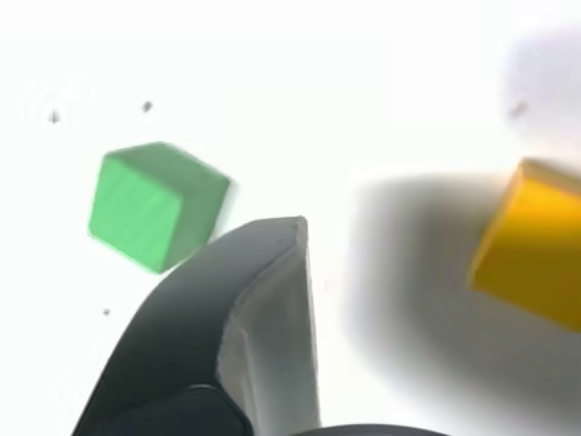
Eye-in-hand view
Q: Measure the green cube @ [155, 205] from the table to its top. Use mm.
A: Around 41 millimeters.
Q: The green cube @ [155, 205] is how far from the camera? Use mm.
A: Around 207 millimeters.
